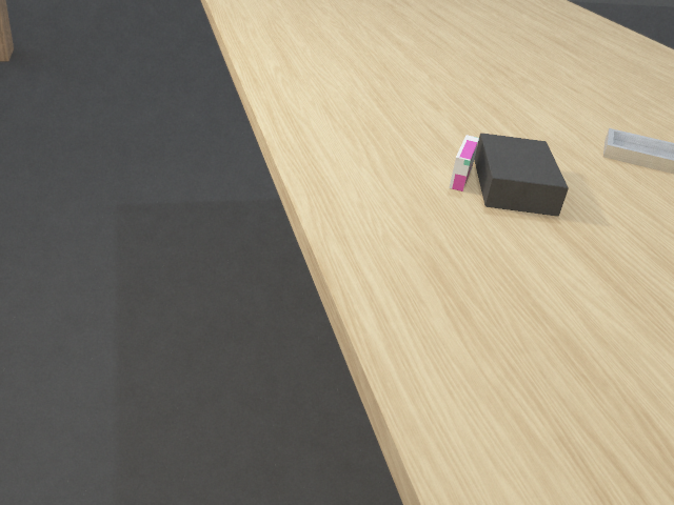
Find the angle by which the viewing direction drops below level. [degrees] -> about 33 deg
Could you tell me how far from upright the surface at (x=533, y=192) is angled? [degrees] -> about 0 deg
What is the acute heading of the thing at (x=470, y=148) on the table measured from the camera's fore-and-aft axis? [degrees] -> about 15 deg
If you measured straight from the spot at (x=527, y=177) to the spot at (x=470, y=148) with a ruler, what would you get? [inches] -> about 3 inches
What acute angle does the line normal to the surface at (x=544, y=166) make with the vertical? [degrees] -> about 0 deg
